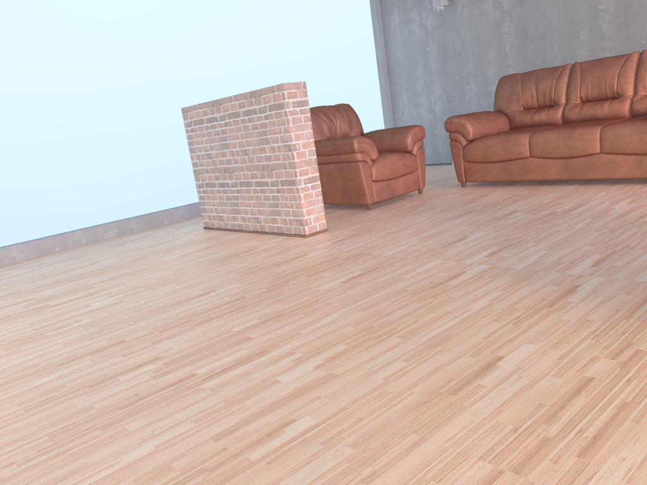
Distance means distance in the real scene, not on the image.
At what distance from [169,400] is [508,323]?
116 cm

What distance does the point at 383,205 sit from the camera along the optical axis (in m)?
4.82

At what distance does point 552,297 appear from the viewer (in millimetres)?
2131

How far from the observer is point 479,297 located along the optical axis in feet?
7.38

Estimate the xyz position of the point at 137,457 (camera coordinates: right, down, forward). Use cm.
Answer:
(-48, 55, 145)

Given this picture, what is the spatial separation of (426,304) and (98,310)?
1.69m

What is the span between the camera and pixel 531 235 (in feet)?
10.1

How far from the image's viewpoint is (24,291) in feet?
11.7

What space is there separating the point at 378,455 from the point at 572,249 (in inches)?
72.0

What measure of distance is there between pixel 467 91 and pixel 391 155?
101 inches

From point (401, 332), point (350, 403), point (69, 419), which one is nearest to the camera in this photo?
point (350, 403)

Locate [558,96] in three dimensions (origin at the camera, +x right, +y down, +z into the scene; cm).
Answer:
(210, -130, 499)

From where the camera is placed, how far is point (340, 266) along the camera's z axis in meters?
3.03

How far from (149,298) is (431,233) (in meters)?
1.72

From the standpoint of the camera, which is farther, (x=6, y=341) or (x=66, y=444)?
(x=6, y=341)

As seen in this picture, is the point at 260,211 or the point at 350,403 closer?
the point at 350,403

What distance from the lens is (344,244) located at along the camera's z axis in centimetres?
356

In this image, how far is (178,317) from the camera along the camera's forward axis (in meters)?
2.56

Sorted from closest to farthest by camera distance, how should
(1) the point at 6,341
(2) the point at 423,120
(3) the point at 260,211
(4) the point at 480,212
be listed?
(1) the point at 6,341, (4) the point at 480,212, (3) the point at 260,211, (2) the point at 423,120

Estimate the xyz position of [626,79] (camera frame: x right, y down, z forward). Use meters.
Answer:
(2.47, -1.33, 4.57)

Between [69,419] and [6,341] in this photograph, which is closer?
[69,419]

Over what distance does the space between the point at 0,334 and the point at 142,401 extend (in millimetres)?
1364

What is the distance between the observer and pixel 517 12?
6138 mm
